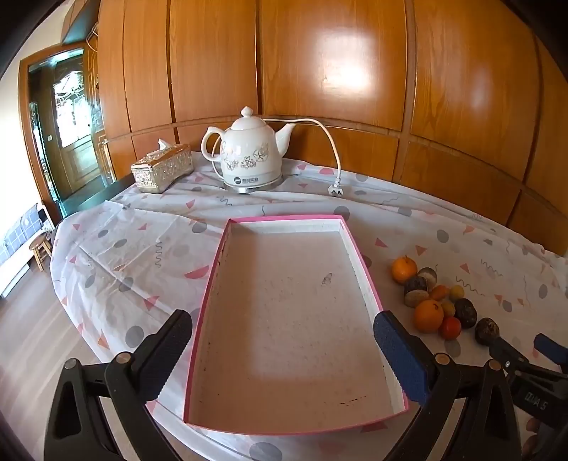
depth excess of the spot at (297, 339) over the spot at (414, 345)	0.15m.
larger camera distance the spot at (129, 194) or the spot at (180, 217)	The spot at (129, 194).
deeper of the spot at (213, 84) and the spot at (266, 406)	The spot at (213, 84).
